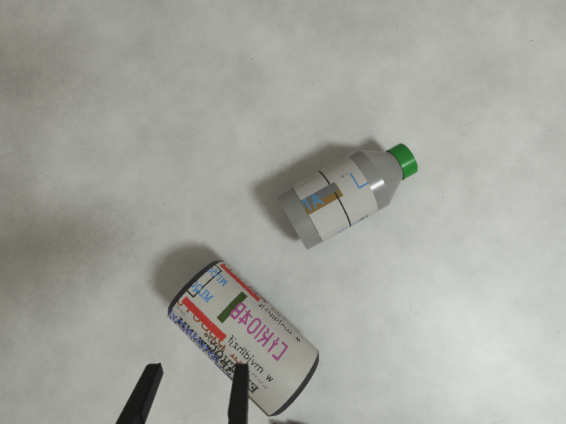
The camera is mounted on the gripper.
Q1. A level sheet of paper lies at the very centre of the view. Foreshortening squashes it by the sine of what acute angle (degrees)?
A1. 83

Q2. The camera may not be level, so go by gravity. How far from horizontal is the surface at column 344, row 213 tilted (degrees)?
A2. 37

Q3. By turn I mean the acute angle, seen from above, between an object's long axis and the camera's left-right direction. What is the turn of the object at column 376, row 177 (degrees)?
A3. 29

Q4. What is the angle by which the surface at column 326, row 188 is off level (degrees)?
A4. 18

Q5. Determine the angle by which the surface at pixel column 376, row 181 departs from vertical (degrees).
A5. 76

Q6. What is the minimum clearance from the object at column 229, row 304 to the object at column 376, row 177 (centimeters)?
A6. 5.7

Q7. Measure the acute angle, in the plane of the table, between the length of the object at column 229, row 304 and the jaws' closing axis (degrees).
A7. 42

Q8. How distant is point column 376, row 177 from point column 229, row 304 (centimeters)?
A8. 15.5

